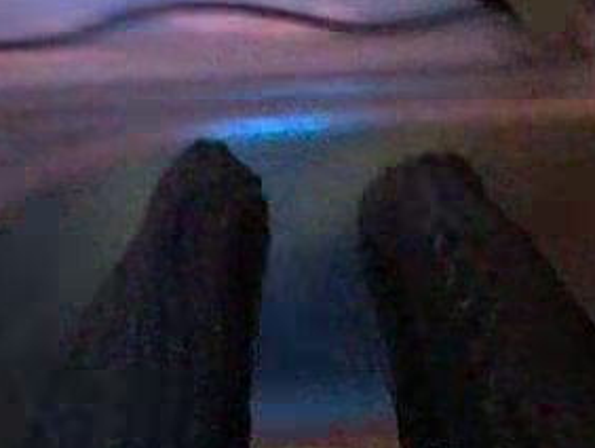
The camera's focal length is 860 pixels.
Q: Going by depth from the camera, is the spot at pixel (452, 383) the nearer one relative to the spot at pixel (292, 96)? Write 1 for yes and 0 for no.
A: 1
Q: Distance between the spot at pixel (138, 404) and the spot at pixel (389, 273) please
I need it in inches.
A: 1.3 in
Q: Camera distance of the spot at pixel (393, 290), in inches?
A: 3.4 in
